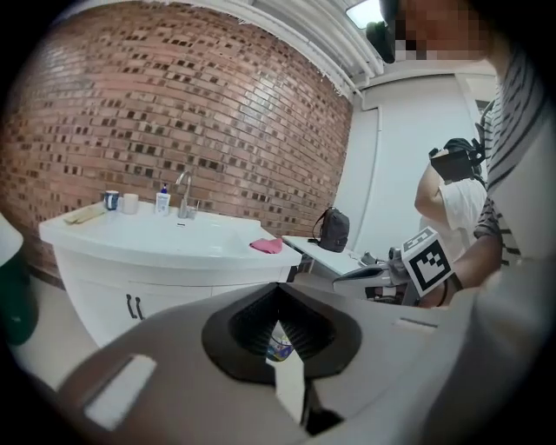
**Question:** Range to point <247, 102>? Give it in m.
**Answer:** 0.701 m.

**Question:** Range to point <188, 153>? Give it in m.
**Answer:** 0.629 m.

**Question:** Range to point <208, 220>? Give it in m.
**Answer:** 0.748 m.

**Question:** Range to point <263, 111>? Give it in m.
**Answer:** 0.776 m.

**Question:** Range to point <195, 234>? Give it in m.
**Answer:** 0.526 m.

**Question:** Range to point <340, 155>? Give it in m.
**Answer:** 1.313 m.

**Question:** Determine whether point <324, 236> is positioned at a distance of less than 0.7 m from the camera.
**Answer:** No.

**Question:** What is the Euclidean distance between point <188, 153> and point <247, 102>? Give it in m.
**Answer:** 0.515 m.

